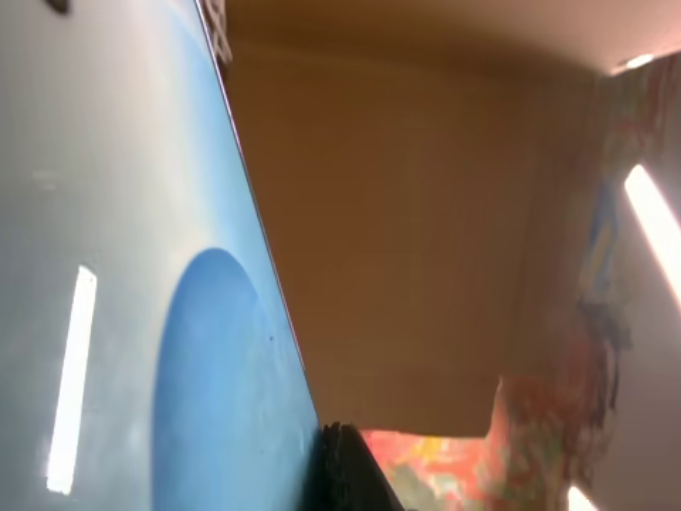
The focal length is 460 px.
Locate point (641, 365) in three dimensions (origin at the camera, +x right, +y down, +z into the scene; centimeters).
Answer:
(158.7, 57.9, 236.4)

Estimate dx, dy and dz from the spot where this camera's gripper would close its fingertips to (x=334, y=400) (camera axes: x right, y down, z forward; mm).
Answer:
(-13, 248, 797)

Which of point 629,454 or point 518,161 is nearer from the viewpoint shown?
point 518,161

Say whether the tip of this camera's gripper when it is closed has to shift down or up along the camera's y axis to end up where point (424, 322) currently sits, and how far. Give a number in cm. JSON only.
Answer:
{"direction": "down", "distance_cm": 9.0}

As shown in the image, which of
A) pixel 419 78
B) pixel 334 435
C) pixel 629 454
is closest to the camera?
pixel 334 435

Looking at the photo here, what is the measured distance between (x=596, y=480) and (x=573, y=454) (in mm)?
245

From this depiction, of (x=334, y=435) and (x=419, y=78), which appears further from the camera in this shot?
(x=419, y=78)

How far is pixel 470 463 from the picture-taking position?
2675 millimetres

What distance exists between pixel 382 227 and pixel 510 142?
0.25m

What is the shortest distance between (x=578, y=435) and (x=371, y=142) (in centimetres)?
261.5

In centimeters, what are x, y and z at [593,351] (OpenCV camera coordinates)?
(140.8, 53.3, 251.1)

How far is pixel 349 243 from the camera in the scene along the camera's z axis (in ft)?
2.57

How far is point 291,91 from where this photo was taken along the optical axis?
70.6cm

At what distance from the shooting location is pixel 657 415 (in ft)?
7.71

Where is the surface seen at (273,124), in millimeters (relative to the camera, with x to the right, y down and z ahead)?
(-104, -203, 717)

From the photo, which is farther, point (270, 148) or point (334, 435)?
point (270, 148)

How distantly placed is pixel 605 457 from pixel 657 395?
55.5cm

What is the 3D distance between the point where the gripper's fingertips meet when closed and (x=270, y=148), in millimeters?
673

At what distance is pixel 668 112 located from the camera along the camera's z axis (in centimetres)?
201.8

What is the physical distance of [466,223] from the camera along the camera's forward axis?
793 millimetres

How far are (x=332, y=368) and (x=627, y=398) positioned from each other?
7.636 feet

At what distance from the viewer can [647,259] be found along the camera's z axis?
223.5 cm

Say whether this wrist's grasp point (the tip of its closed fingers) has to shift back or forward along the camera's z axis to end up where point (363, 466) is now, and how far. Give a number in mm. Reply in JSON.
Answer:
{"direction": "back", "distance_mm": 29}

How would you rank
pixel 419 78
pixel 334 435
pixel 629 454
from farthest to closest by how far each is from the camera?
pixel 629 454, pixel 419 78, pixel 334 435

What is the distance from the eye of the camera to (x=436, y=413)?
93.9 cm

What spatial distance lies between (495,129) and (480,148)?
0.04 metres

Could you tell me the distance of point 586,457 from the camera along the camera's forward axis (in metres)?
2.64
